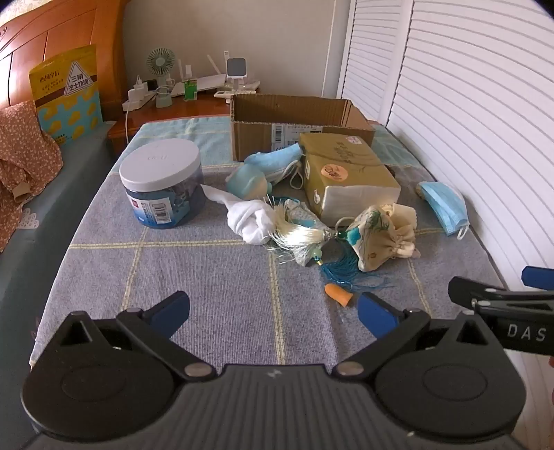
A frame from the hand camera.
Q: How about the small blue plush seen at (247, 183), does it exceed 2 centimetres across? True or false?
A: true
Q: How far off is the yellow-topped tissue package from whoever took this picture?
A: about 57.0 centimetres
